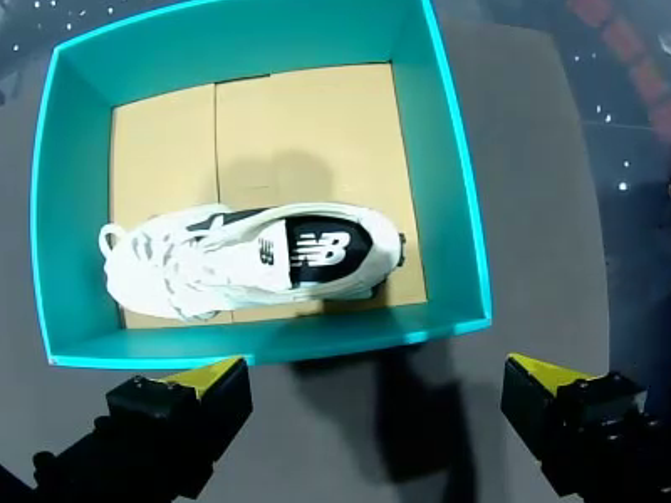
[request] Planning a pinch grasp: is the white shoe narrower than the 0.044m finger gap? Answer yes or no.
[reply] No
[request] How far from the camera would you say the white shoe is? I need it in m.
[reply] Approx. 0.262m
